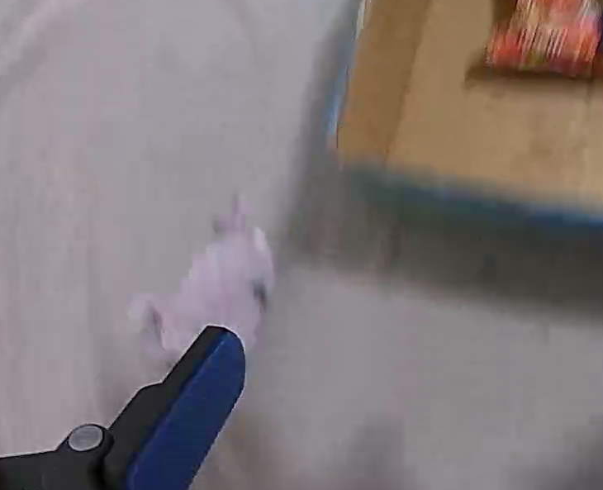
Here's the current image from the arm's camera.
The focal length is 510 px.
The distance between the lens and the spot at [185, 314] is 30.3 centimetres.
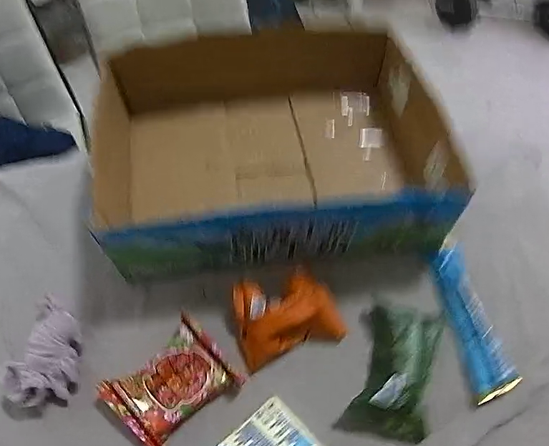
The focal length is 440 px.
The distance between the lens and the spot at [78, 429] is 34.9 centimetres.
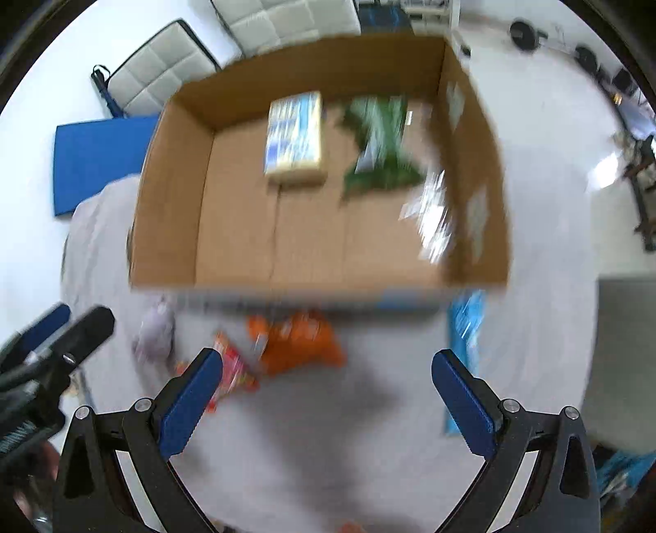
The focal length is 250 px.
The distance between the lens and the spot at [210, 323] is 28.6 centimetres.
